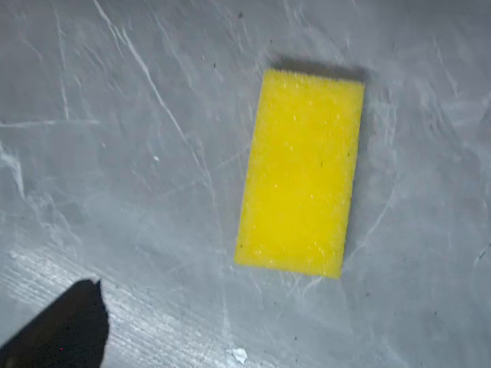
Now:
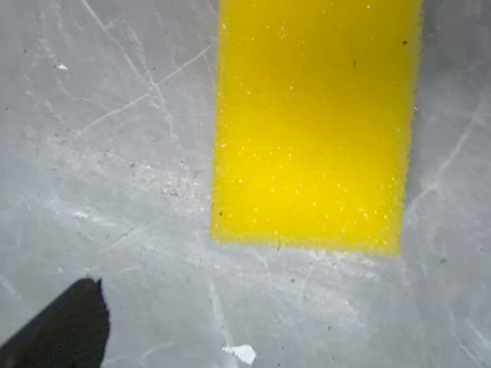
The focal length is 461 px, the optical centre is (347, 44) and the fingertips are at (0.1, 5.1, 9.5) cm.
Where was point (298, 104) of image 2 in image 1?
[289, 184]
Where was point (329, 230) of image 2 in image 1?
[301, 261]
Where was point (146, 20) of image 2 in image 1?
[208, 135]
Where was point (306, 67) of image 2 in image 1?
[295, 164]
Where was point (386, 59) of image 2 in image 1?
[338, 163]
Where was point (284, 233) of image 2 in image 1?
[275, 261]
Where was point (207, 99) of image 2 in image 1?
[237, 181]
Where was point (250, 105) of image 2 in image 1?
[264, 184]
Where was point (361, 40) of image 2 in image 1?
[325, 152]
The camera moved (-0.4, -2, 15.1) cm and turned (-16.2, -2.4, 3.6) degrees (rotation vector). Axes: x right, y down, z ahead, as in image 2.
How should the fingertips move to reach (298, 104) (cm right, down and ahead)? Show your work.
In image 1: (289, 184)
Lens distortion: small, but non-square pixels can throw off triangulation
Depth by eye ≈ 16.3 cm
Right of the camera = (x - centre x) × depth / focal length = (298 - 347) × 16.3 / 461 = -1.7 cm
Down from the camera = (y - centre y) × depth / focal length = (104 - 44) × 16.3 / 461 = 2.1 cm
Offset = (right, down, depth) - fingertips = (-1.7, 2.1, 16.3) - (0.1, 5.1, 9.5) = (-1.8, -3.0, 6.8) cm
Between the fingers? no
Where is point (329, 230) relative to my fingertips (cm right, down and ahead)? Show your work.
In image 1: (301, 261)
Lens distortion: small, but non-square pixels can throw off triangulation
Depth by eye ≈ 16.6 cm
Right of the camera ≈ -0.6 cm
Down from the camera ≈ 6.2 cm
Offset = (right, down, depth) - fingertips = (-0.6, 6.2, 16.6) - (0.1, 5.1, 9.5) = (-0.7, 1.1, 7.1) cm
Between the fingers? no
